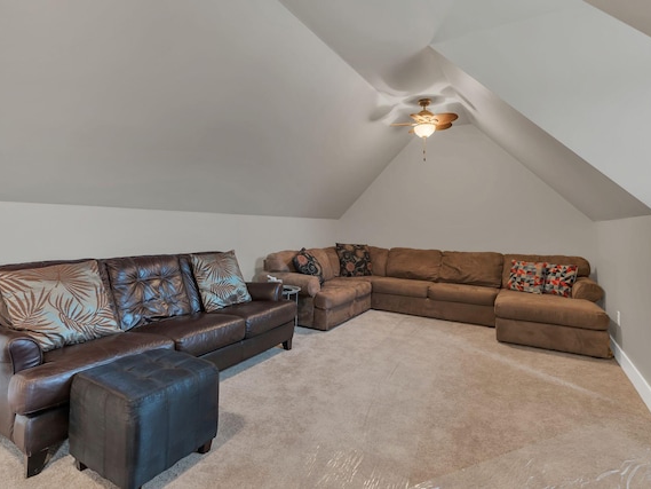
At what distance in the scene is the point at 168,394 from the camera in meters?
1.66

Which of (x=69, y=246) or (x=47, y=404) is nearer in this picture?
(x=47, y=404)

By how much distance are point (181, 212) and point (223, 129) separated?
42.5 inches

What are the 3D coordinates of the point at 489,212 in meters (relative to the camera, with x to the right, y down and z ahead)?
(2.41, -0.47, 5.37)

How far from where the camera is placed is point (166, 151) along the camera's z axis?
2937 millimetres

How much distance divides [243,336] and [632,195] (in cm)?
297

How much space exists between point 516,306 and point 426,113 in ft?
7.25

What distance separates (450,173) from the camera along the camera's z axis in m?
5.61

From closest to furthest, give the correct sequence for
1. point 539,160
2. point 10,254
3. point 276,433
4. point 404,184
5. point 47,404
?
point 47,404 < point 276,433 < point 10,254 < point 539,160 < point 404,184

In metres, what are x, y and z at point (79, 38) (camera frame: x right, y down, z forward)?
(-1.32, -1.10, 1.89)

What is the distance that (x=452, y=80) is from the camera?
3409 millimetres

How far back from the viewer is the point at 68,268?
2.36m

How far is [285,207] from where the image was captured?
500cm

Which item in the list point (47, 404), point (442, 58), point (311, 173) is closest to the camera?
point (47, 404)

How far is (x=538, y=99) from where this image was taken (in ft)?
8.30

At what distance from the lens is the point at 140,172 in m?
2.95

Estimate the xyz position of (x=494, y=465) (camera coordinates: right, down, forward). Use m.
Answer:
(0.86, 1.12, 1.84)

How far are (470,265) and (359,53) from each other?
3.28 m

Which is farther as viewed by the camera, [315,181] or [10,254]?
[315,181]

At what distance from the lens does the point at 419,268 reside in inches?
213

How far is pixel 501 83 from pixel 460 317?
296 centimetres

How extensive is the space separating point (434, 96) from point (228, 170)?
2.48m
